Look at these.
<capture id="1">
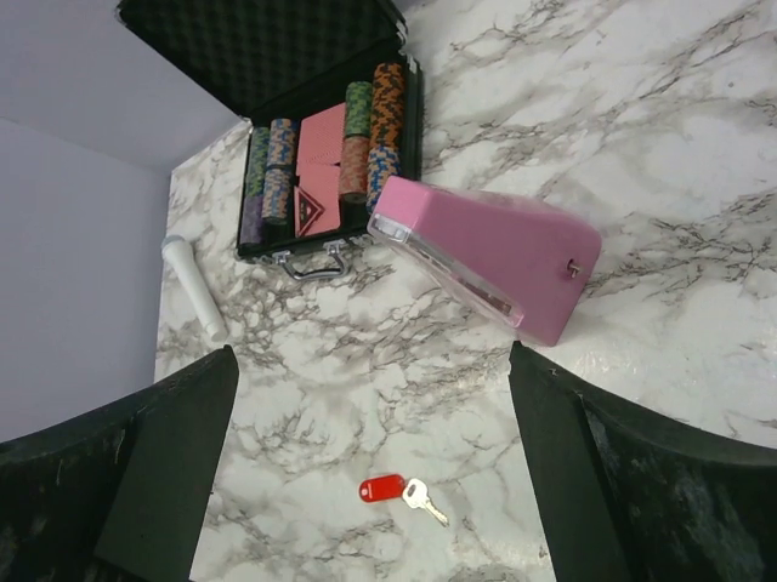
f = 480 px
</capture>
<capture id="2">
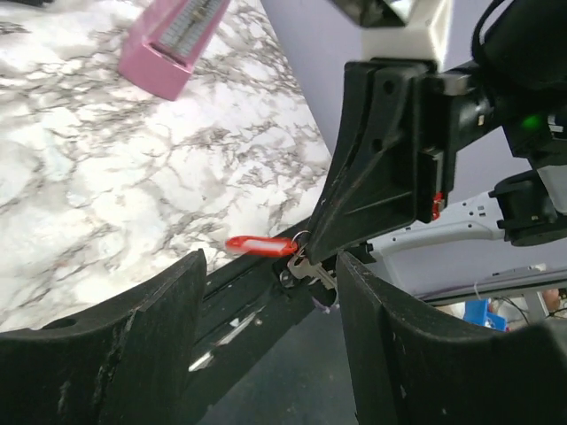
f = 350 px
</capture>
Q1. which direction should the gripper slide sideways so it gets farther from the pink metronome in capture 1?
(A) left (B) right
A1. (A)

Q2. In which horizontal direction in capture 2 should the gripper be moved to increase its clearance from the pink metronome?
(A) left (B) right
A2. (B)

